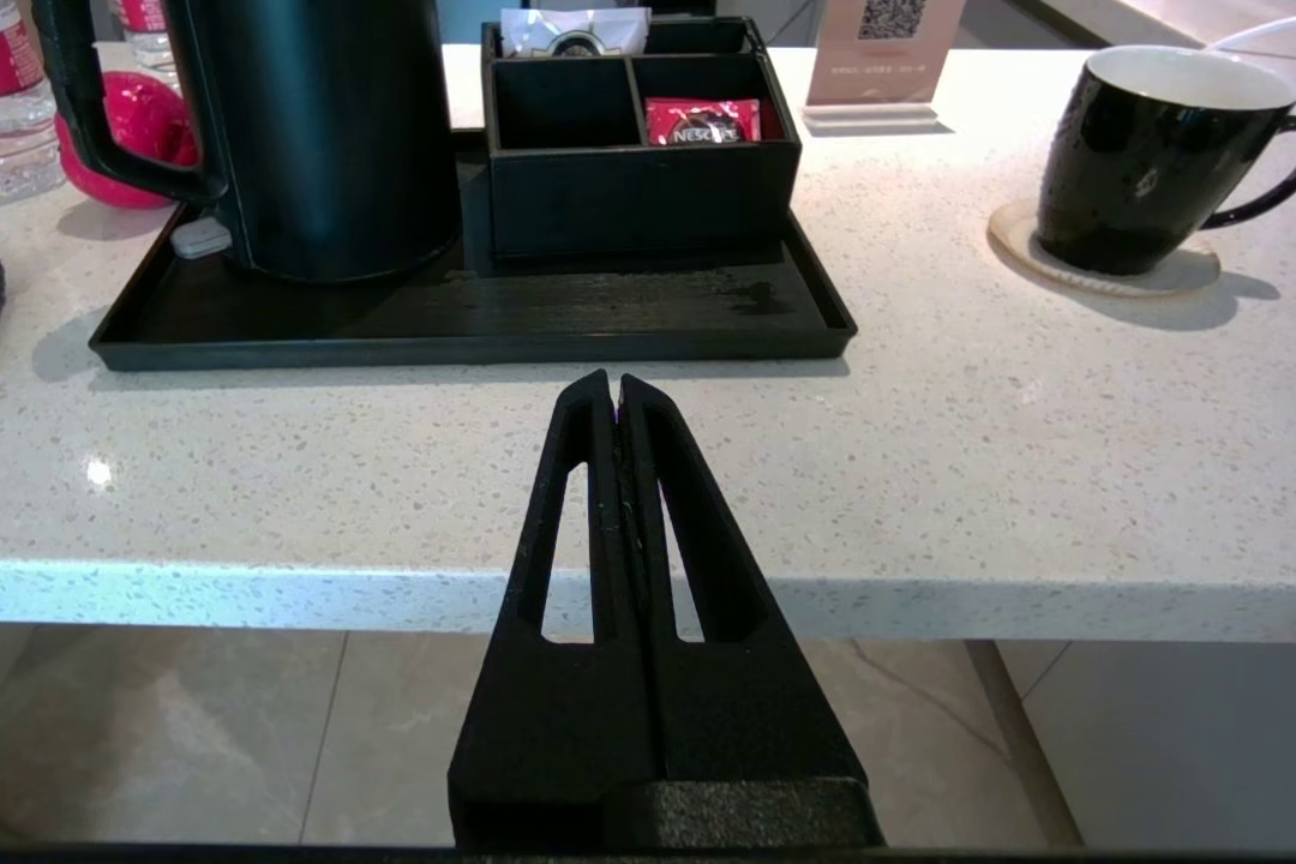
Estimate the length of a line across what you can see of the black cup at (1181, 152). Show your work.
Real span: about 10.8 cm
Edge pixels: (1165, 256), (1197, 51)
Span in pixels = sqrt((1197 - 1165)^2 + (256 - 51)^2) = 207 px
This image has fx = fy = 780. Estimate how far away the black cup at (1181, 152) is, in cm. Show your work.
Distance = focal length * real span / span in pixels = 780 * 10.8 / 207 = 40.7 cm
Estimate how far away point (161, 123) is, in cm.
44.7
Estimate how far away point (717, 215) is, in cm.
42.4
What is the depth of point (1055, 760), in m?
1.010
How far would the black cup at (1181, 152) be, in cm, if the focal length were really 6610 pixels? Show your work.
Distance = focal length * real span / span in pixels = 6610 * 10.8 / 207 = 344.9 cm
